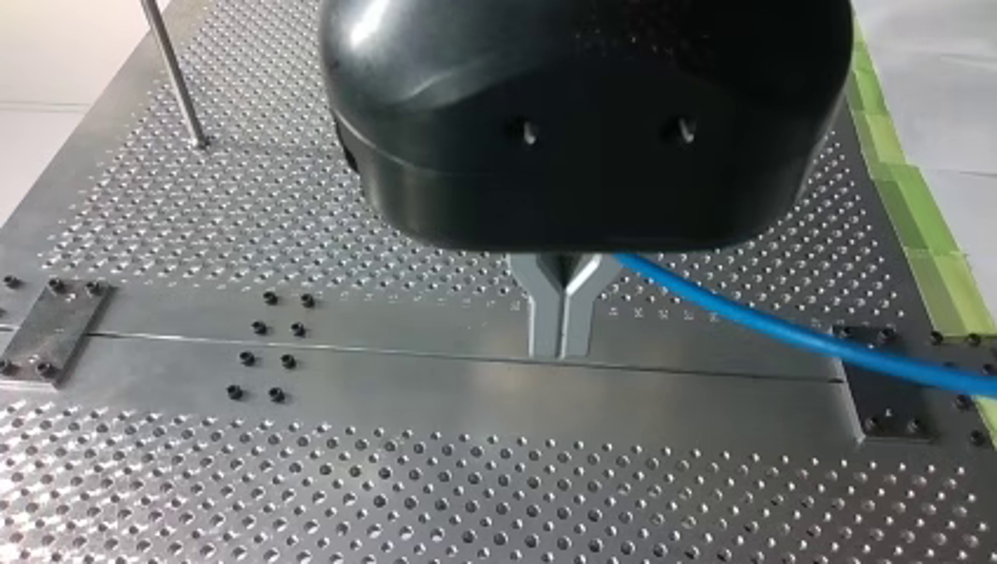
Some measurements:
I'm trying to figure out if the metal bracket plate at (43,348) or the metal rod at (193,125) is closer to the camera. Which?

the metal bracket plate

